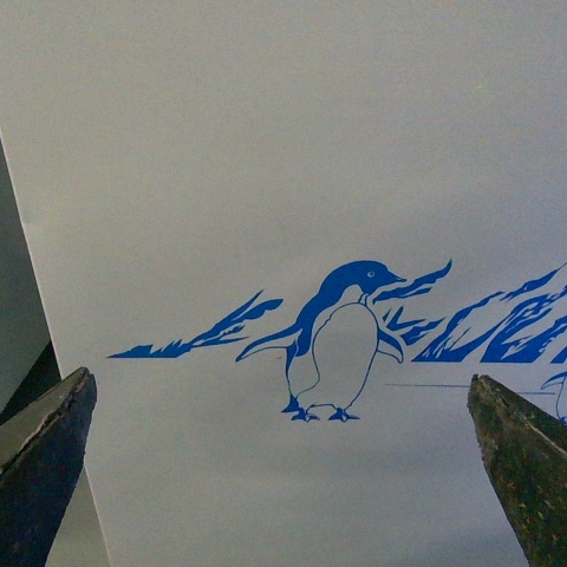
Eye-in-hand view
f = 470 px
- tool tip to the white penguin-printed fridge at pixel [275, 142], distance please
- 6.4 in
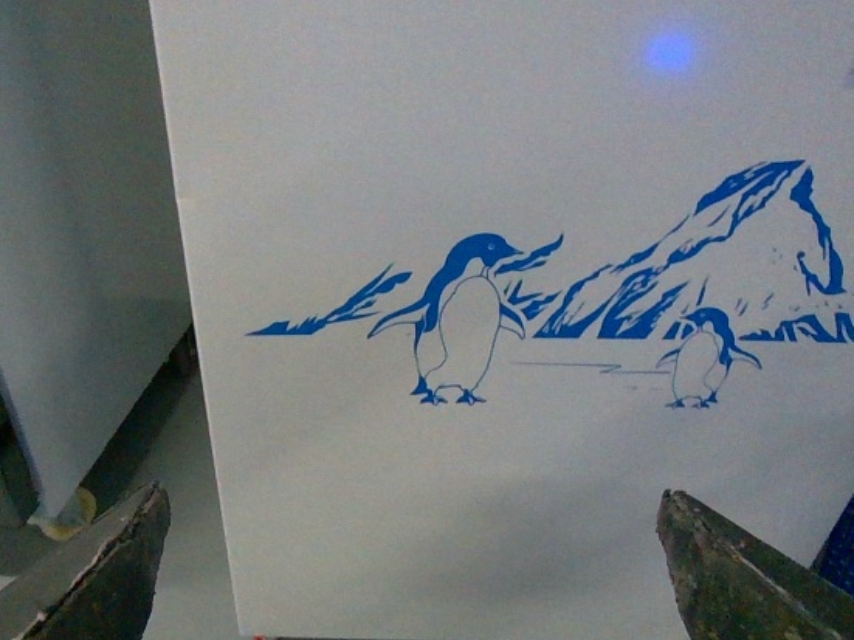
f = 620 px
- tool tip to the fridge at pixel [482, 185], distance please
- 10.6 in
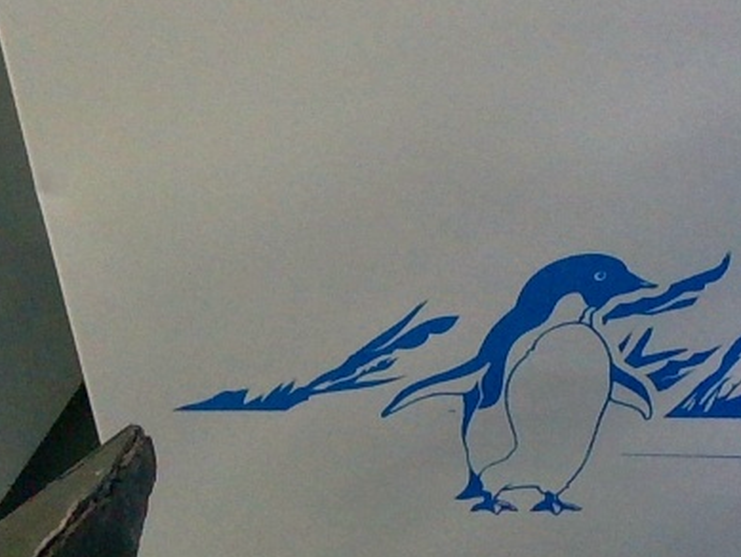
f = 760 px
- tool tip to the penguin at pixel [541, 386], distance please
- 7.8 in
